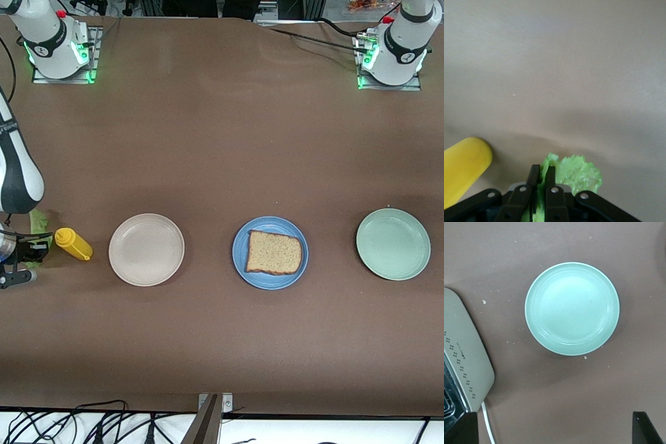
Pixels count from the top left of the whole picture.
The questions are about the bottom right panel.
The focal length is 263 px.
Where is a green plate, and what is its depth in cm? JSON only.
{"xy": [572, 309], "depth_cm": 56.6}
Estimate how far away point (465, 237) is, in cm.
53.4
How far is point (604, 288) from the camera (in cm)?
55.1
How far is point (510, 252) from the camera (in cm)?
54.4
